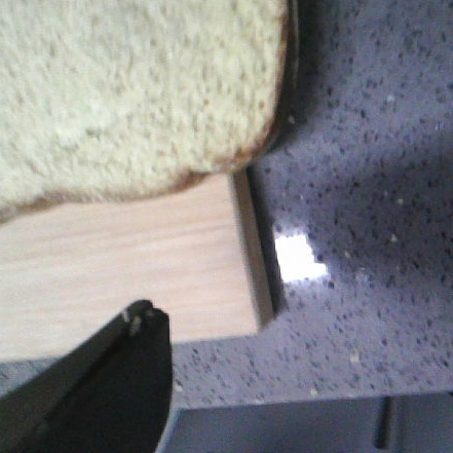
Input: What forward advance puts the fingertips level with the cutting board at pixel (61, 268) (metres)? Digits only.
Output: 0.086
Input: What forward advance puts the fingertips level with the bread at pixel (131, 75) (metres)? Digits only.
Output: 0.077
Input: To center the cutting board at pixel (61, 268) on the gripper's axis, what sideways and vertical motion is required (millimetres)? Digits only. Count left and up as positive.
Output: (+102, -30)
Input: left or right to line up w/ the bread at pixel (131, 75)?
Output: left
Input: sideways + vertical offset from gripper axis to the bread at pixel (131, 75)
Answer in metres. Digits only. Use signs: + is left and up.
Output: (+0.061, +0.048)
